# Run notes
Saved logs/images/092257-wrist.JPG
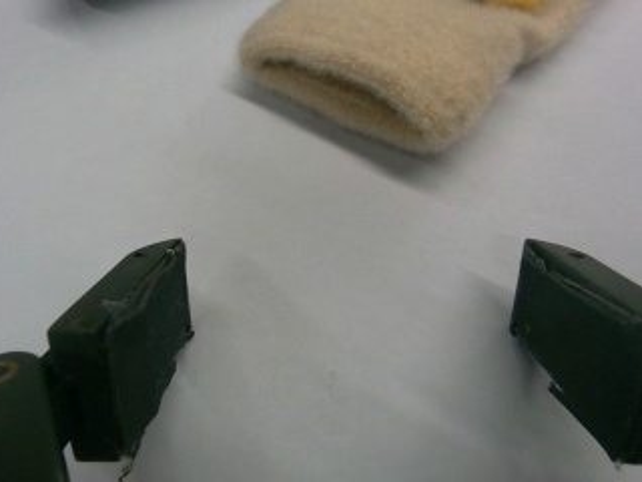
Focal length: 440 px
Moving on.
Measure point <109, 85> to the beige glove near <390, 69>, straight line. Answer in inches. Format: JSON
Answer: {"value_in": 3.8}
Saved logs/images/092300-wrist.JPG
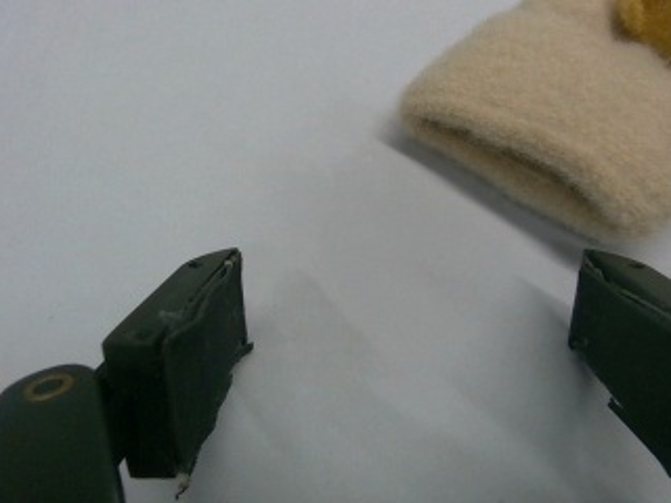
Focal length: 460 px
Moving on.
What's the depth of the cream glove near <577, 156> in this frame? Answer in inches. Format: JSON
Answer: {"value_in": 3.8}
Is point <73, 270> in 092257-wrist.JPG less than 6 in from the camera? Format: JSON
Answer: {"value": true}
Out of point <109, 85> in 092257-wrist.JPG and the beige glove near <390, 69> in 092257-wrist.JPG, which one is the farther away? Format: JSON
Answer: {"value": "point <109, 85> in 092257-wrist.JPG"}
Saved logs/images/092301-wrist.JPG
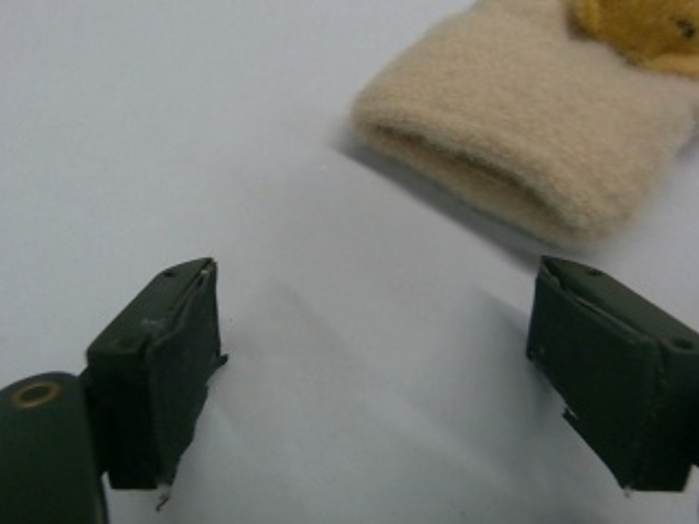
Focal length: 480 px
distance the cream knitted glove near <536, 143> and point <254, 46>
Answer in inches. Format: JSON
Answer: {"value_in": 4.2}
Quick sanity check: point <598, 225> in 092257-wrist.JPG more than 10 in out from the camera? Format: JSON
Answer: {"value": false}
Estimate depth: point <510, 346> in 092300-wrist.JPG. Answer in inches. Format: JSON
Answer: {"value_in": 4.2}
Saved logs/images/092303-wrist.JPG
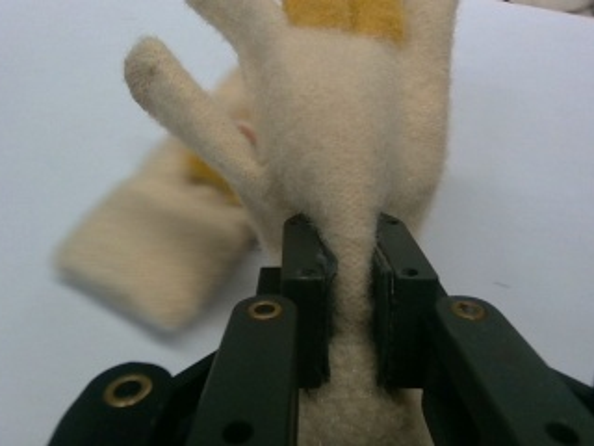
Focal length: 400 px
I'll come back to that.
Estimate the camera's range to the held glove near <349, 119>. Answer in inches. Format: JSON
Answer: {"value_in": 3.7}
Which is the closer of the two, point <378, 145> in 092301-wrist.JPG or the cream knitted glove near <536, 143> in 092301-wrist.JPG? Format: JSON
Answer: {"value": "cream knitted glove near <536, 143> in 092301-wrist.JPG"}
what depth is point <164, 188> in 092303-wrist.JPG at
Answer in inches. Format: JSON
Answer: {"value_in": 7.3}
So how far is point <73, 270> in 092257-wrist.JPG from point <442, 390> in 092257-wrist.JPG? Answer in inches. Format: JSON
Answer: {"value_in": 3.9}
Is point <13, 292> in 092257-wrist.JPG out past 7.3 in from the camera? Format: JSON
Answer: {"value": false}
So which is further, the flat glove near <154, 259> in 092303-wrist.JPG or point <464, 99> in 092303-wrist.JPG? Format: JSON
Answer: {"value": "point <464, 99> in 092303-wrist.JPG"}
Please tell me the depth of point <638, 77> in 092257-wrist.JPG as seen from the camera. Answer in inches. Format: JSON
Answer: {"value_in": 5.9}
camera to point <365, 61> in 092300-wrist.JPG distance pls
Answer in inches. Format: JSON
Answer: {"value_in": 6.1}
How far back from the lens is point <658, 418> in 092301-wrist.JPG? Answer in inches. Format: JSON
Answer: {"value_in": 2.5}
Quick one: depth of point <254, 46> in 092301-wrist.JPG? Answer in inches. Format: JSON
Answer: {"value_in": 6.5}
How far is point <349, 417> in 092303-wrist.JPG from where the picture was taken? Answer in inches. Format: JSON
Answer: {"value_in": 3.2}
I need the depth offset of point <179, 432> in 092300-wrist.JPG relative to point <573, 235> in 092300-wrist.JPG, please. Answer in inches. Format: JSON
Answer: {"value_in": -2.0}
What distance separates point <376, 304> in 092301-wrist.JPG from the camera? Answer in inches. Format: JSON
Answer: {"value_in": 4.6}
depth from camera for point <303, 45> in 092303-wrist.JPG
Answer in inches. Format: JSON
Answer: {"value_in": 4.0}
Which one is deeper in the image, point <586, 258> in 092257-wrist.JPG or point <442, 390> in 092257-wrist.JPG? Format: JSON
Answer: {"value": "point <442, 390> in 092257-wrist.JPG"}
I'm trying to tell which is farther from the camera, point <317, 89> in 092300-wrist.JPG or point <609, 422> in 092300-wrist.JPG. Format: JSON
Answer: {"value": "point <317, 89> in 092300-wrist.JPG"}
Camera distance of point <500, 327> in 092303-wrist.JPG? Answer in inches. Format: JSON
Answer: {"value_in": 2.6}
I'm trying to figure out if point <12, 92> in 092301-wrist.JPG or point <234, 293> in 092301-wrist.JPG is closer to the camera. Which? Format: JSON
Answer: {"value": "point <234, 293> in 092301-wrist.JPG"}
